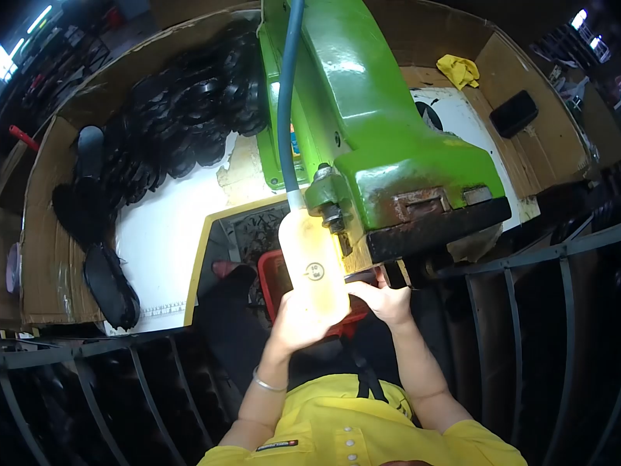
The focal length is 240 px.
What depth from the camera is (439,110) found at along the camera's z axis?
522mm

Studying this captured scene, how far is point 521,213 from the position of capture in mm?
450

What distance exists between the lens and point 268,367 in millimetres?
309

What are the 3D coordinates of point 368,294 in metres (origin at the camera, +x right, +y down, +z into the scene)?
(0.073, 0.076, 0.285)

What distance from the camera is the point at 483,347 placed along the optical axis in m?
0.721

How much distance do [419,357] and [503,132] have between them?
690 mm

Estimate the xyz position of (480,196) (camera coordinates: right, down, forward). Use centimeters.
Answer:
(6.6, -1.5, 7.5)

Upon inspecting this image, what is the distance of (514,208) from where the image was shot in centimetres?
45.4

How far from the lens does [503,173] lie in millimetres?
475

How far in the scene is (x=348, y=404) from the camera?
0.319 m

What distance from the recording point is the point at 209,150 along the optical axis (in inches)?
18.07

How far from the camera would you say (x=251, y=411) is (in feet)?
1.046

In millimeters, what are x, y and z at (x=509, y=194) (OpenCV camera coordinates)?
(524, -107, 462)

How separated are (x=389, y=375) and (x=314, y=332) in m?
0.284
